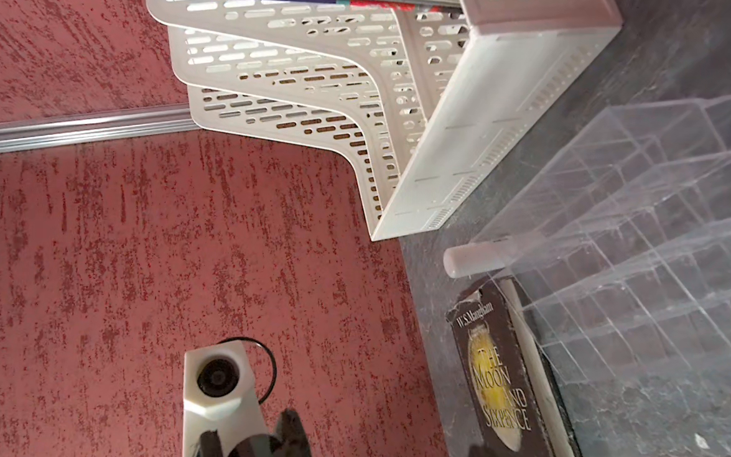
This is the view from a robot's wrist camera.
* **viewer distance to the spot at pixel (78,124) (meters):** 0.70
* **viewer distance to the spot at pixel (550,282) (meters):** 0.32
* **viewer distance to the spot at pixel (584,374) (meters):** 0.30
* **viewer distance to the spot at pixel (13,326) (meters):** 0.63
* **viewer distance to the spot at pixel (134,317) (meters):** 0.66
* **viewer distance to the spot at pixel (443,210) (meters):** 0.46
